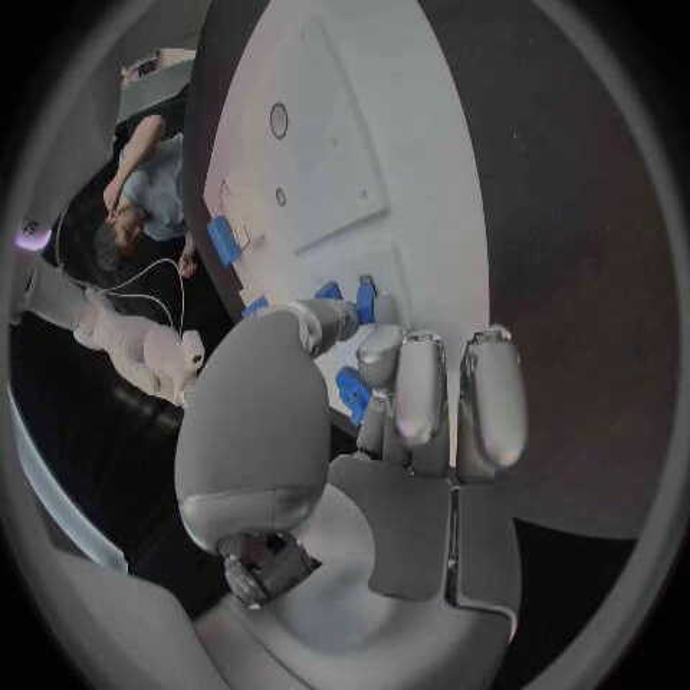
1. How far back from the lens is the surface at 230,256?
25 cm
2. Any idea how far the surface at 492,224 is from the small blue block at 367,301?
8 cm
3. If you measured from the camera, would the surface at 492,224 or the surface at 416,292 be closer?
the surface at 492,224
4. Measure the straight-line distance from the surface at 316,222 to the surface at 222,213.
22 cm
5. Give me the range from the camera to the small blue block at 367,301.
12 cm
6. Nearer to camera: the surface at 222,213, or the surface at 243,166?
the surface at 243,166
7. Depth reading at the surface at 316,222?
13 cm
